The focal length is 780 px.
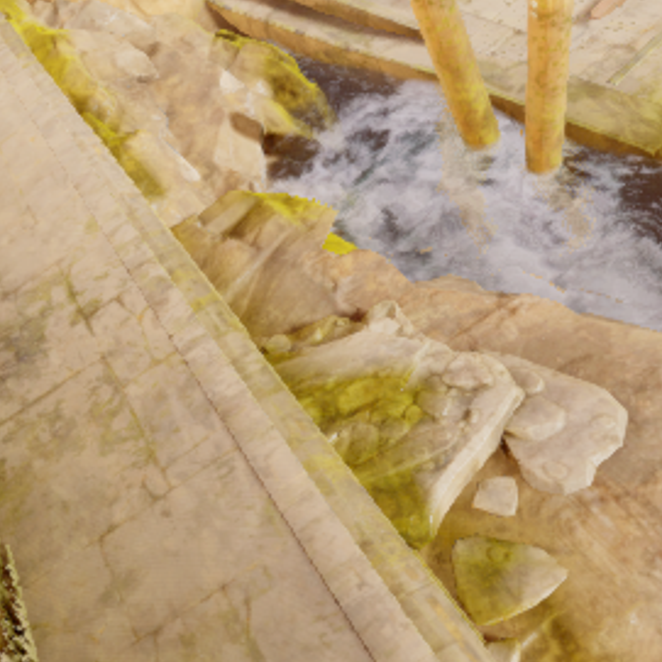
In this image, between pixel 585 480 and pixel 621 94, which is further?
pixel 621 94

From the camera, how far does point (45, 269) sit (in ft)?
16.8

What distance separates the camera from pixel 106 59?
9.65 meters

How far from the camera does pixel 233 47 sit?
1092cm

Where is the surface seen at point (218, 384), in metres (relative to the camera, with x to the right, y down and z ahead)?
(-0.61, 0.28, 4.07)

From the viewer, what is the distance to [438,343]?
5.59 metres

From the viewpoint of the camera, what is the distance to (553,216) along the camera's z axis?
899cm

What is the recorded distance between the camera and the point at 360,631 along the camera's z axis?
3141 mm

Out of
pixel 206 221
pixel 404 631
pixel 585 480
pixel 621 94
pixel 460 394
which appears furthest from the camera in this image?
pixel 621 94

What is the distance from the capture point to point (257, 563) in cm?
342

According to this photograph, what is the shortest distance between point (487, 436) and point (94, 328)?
2.46 metres

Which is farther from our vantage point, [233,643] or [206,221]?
[206,221]

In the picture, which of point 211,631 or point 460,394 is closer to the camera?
point 211,631

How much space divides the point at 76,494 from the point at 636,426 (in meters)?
3.28

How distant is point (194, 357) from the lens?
13.9ft

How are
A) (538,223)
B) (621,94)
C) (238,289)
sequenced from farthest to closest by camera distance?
1. (538,223)
2. (621,94)
3. (238,289)

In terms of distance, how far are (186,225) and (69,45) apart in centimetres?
421

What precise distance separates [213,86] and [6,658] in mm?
7901

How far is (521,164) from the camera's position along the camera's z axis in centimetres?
949

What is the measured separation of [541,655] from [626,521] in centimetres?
87

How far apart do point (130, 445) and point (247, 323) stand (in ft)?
8.47

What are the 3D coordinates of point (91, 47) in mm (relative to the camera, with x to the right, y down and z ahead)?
(-3209, -3802, 9888)

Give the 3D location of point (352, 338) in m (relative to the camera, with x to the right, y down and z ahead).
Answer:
(0.10, 0.04, 5.69)
